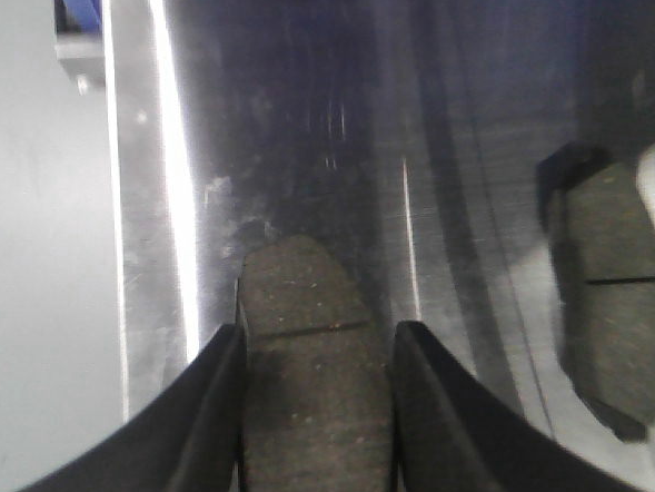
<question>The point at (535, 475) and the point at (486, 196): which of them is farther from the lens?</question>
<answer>The point at (486, 196).</answer>
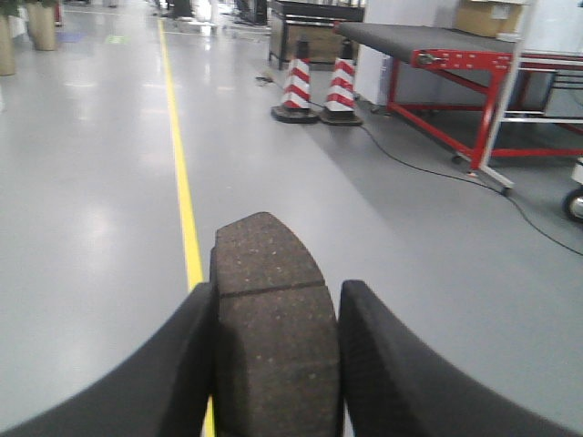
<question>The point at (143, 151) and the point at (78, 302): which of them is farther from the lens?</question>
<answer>The point at (143, 151).</answer>
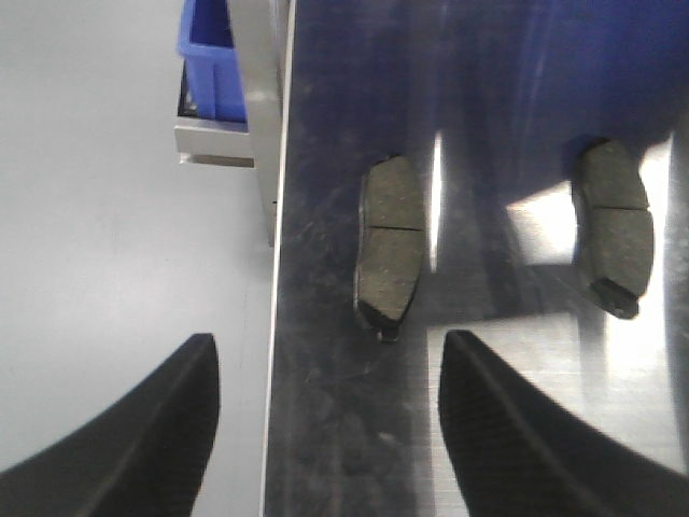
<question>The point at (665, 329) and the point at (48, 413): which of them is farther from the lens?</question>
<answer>The point at (48, 413).</answer>
